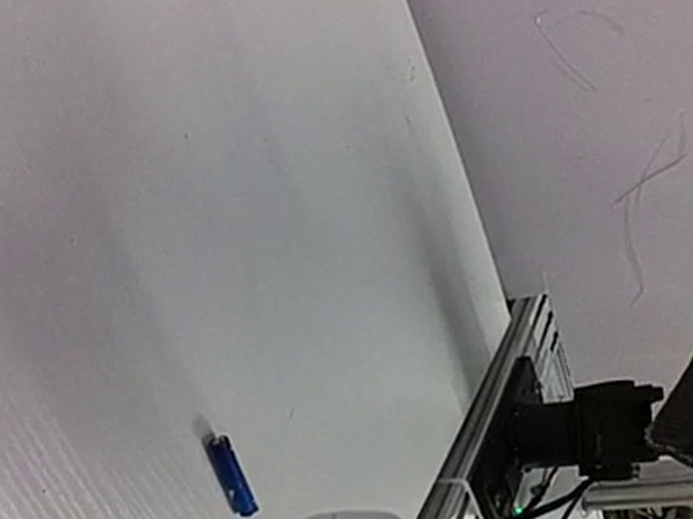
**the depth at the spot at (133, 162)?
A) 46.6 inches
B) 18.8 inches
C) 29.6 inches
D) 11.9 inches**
D) 11.9 inches

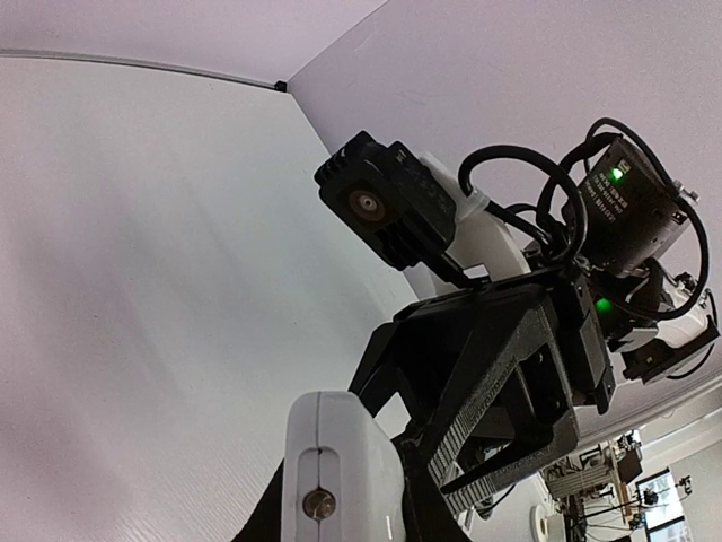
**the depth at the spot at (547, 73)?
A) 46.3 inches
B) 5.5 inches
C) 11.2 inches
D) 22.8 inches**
D) 22.8 inches

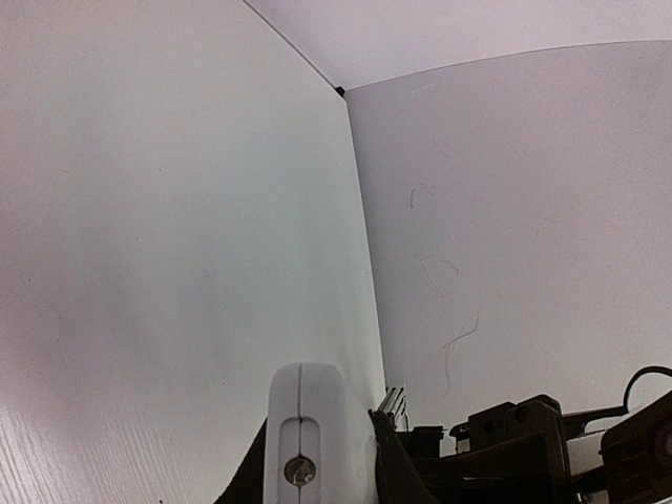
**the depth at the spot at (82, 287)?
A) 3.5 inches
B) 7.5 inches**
B) 7.5 inches

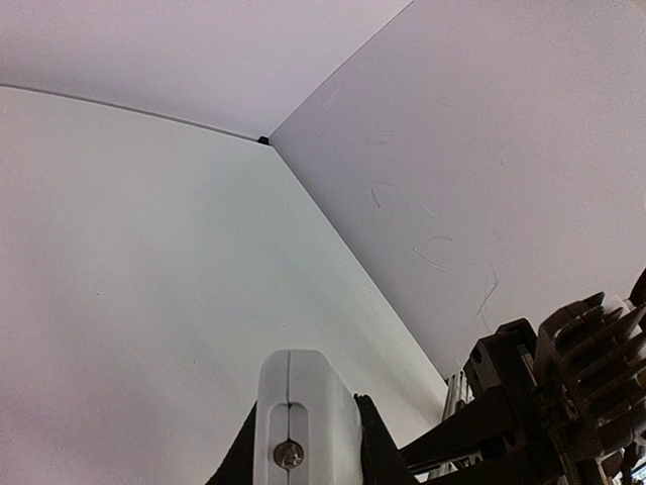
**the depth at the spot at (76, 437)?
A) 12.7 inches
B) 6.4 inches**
B) 6.4 inches

